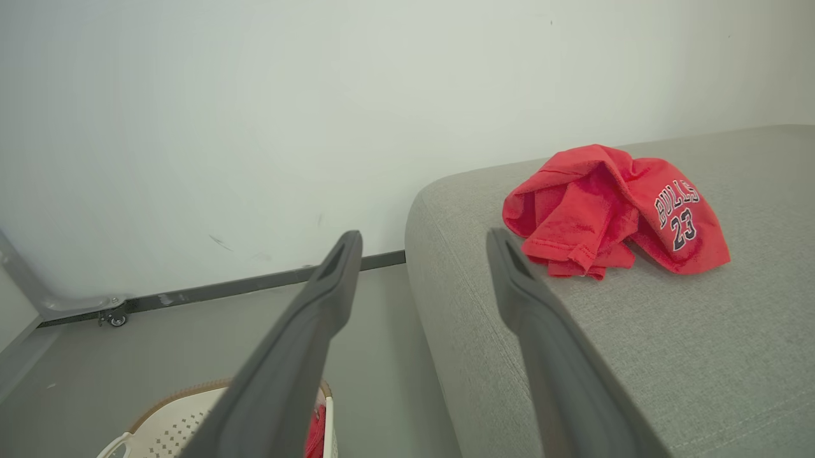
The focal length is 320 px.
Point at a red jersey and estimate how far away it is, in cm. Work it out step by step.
Pixel: (612, 210)
Edges: (610, 148), (618, 267)
Apparent size = sqrt((618 - 610)^2 + (267 - 148)^2) = 119 px
Physical size ≈ 11.4 cm
Distance = focal length * physical size / apparent size = 320 * 11.4 / 119 = 30.7 cm
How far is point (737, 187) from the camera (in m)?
0.41
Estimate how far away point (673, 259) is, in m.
0.29
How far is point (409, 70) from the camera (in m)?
0.68
